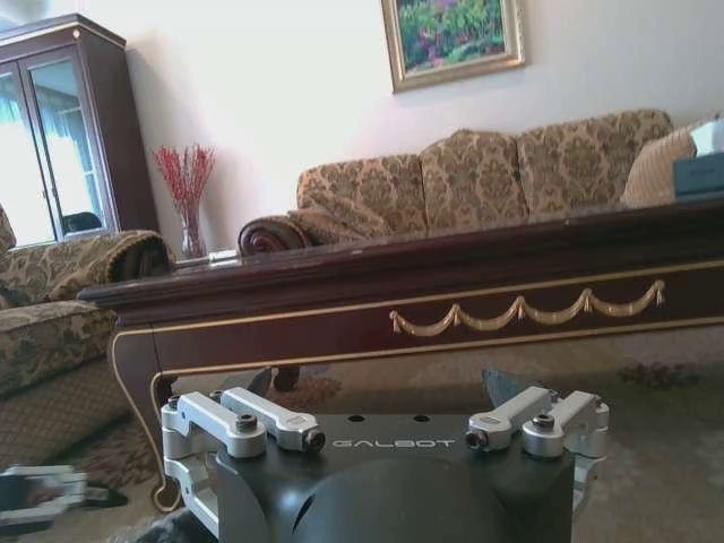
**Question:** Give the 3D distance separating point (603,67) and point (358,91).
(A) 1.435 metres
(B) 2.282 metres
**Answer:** A

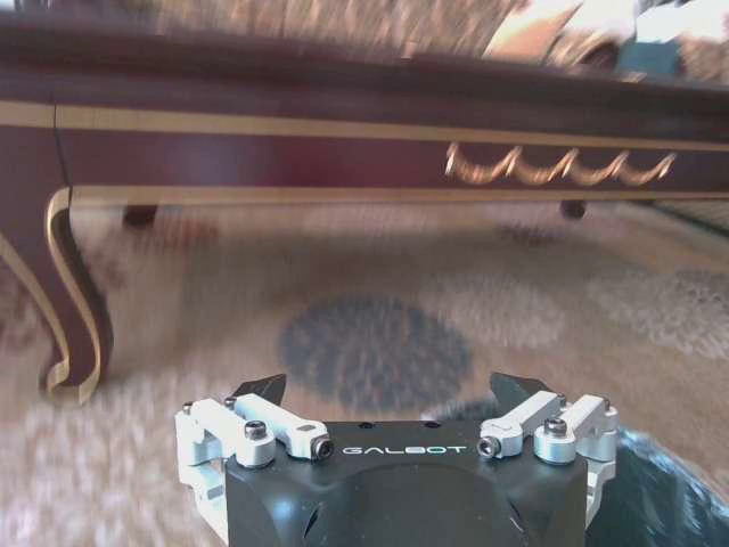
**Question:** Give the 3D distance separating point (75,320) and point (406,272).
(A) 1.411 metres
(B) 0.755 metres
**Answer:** B

